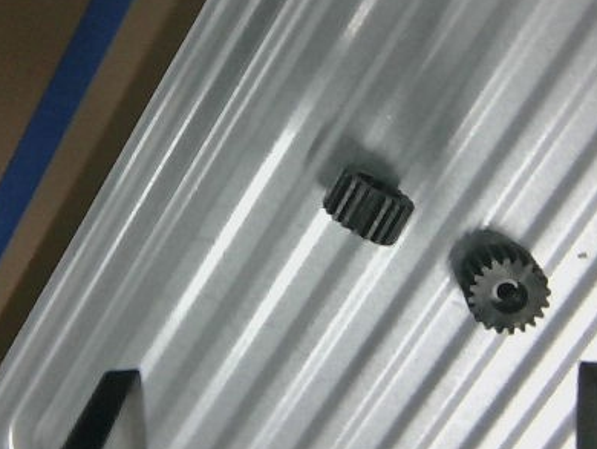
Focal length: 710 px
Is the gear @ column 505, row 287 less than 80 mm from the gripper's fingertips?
yes
